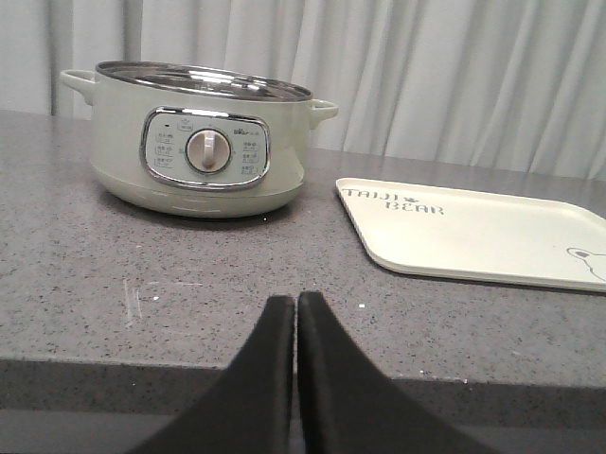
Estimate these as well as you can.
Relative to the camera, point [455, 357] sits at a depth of 327 mm.
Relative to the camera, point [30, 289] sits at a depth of 333 mm.
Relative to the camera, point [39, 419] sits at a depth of 286 mm.
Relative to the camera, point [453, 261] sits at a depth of 464 mm.
